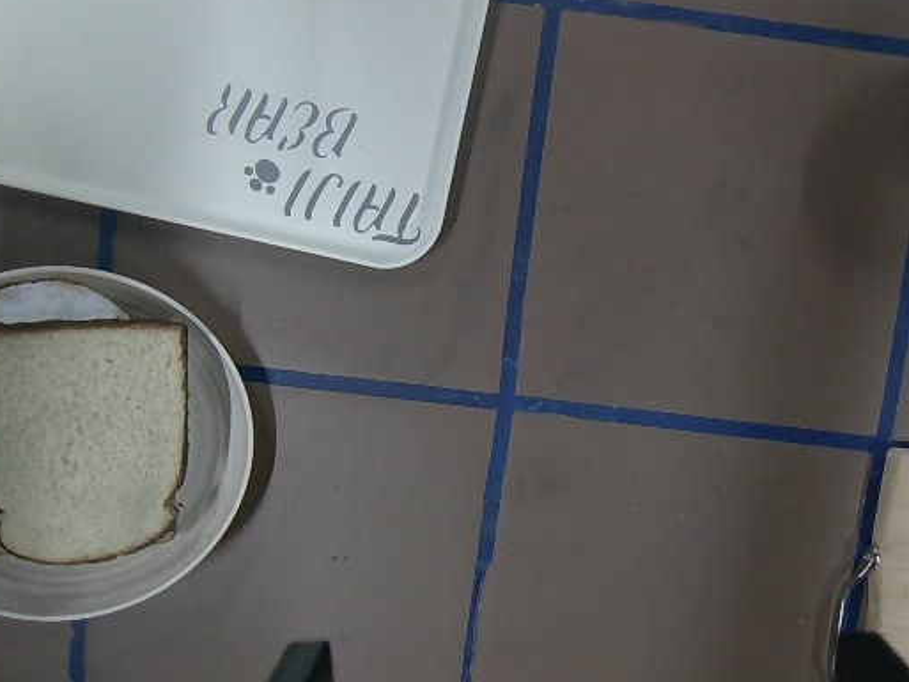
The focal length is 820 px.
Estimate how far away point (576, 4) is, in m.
0.48
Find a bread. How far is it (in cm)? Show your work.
Location: (78, 406)
Endpoints: (72, 322), (79, 563)
Apparent size = √((79 − 72)² + (563 − 322)²) = 241 px
Physical size ≈ 14.2 cm
Depth = focal length × physical size / apparent size = 820 × 14.2 / 241 = 48.3 cm
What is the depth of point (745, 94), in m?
0.49
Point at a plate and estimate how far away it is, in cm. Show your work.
Location: (7, 587)
Endpoints: (100, 271), (100, 613)
Apparent size = 613 − 271 = 342 px
Physical size ≈ 20.5 cm
Depth = focal length × physical size / apparent size = 820 × 20.5 / 342 = 49.2 cm
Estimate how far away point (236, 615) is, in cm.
51.4
